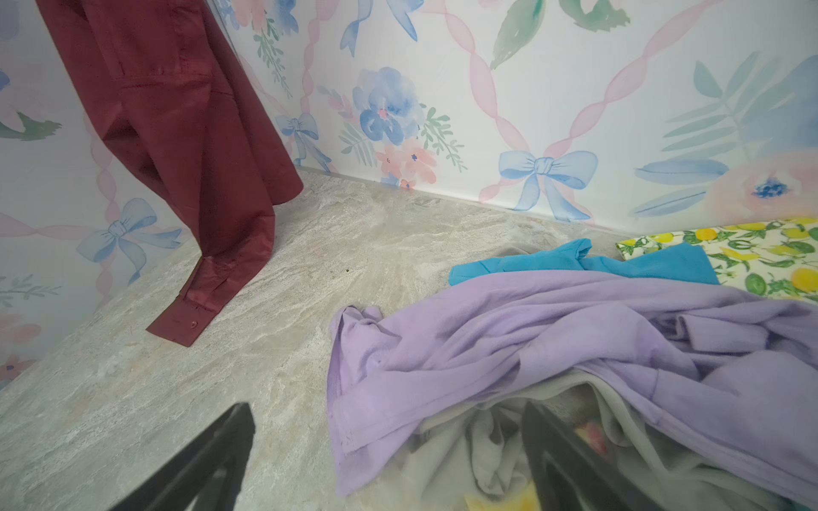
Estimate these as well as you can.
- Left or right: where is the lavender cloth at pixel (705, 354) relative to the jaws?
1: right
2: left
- 1
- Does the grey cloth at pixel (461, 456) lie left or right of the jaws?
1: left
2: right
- 2
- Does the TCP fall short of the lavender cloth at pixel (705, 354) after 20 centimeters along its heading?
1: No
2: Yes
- 1
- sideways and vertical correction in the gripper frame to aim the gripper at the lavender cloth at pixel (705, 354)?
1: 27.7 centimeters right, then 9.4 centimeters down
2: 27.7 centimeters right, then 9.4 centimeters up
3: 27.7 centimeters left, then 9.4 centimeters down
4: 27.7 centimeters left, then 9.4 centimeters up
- 1
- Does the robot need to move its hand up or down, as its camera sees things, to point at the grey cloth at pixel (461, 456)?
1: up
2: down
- 2
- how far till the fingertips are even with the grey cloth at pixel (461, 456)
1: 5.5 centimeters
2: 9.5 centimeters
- 2
